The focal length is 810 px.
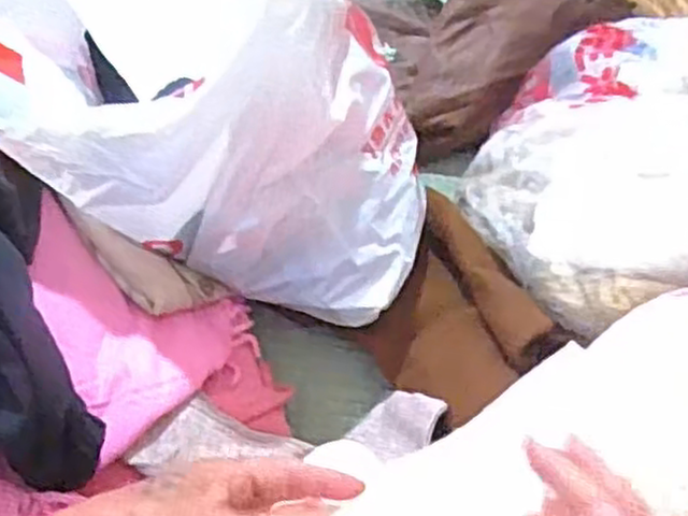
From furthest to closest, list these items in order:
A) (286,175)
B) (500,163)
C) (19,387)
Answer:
(500,163) → (286,175) → (19,387)

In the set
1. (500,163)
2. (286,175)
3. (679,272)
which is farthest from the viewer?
(500,163)

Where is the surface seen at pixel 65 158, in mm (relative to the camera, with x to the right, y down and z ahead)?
(-185, -66, 518)

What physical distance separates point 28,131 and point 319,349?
27.9 cm

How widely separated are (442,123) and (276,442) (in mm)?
360

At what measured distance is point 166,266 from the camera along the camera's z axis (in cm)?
59.3

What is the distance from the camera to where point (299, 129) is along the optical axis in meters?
0.506

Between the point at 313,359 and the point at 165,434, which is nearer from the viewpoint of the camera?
the point at 165,434

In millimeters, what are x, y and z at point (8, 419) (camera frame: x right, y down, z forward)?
(-188, 91, 433)

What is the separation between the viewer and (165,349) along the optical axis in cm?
56.4

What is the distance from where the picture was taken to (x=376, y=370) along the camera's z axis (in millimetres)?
644

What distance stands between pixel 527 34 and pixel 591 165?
18.2cm

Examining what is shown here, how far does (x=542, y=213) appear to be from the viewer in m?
0.627

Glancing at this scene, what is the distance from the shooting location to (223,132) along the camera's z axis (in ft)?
1.654

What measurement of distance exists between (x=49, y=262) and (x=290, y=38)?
0.238 m

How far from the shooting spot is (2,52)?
0.574 meters

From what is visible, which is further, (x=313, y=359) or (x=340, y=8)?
(x=313, y=359)

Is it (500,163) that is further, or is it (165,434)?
(500,163)

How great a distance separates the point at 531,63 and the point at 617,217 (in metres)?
0.216

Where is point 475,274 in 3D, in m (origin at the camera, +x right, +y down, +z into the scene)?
(0.095, 0.012, 0.617)

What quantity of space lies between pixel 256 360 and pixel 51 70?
0.909 ft

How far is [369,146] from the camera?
1.894 ft

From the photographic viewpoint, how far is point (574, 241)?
24.20 inches
